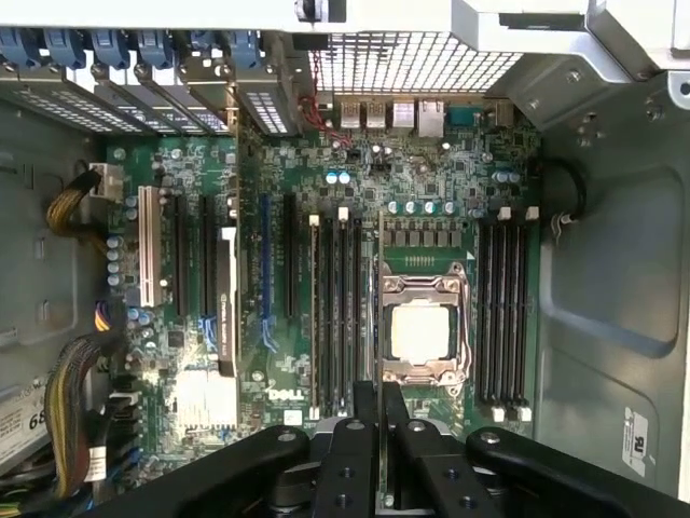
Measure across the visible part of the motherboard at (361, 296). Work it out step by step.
Real span ≈ 30.6 cm
Edge pixels: (127, 306), (537, 289)
Apparent span = √((537 − 127)² + (306 − 289)²) = 410 px
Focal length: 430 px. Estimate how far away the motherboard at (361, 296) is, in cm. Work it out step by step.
Distance from the camera = focal length × real span / apparent span = 430 × 30.6 / 410 = 32.1 cm
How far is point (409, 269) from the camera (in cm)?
31.7
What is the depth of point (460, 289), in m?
0.316
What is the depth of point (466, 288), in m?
0.316
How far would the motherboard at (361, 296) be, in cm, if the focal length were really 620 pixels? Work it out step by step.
Distance from the camera = focal length × real span / apparent span = 620 × 30.6 / 410 = 46.3 cm
